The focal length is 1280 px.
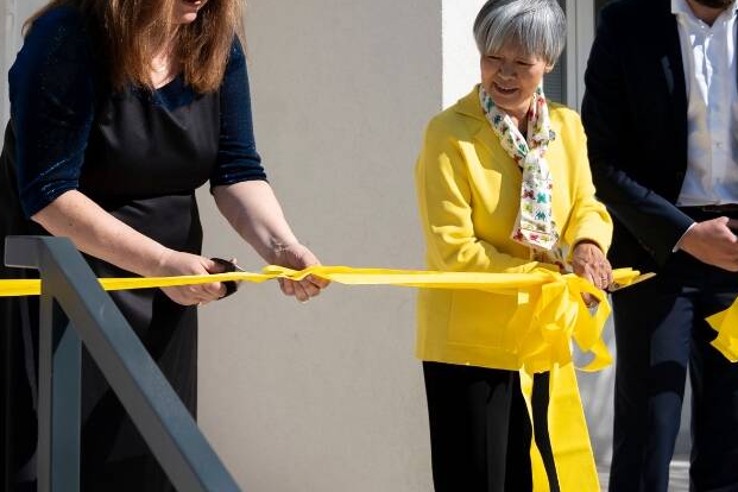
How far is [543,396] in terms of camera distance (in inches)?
120

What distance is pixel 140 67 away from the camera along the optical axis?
98.3 inches

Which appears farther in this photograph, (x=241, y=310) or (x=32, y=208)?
(x=241, y=310)

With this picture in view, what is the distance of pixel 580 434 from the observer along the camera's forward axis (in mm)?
2924

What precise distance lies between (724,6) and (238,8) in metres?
1.23

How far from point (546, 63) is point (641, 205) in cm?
43

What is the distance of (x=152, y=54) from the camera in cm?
255

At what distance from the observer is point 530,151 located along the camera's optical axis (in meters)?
2.91

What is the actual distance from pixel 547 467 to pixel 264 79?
2.49 metres

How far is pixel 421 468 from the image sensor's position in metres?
4.27

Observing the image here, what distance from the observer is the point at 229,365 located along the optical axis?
535 cm

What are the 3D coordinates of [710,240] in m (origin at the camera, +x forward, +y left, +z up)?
(2.98, -0.80, 0.01)

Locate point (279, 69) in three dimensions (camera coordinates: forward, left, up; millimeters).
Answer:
(4977, 347, 688)

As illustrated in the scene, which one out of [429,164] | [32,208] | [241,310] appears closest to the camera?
[32,208]

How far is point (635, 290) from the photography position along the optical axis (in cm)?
319

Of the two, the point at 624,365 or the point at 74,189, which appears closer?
the point at 74,189

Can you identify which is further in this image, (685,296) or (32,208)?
(685,296)

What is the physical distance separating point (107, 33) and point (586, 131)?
133 centimetres

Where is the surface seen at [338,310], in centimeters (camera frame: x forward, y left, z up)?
(465, 11, -23)

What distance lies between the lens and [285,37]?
195 inches

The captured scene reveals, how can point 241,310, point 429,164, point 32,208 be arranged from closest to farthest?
point 32,208 < point 429,164 < point 241,310

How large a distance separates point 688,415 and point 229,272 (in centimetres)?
525

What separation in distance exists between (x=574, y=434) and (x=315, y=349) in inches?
77.5
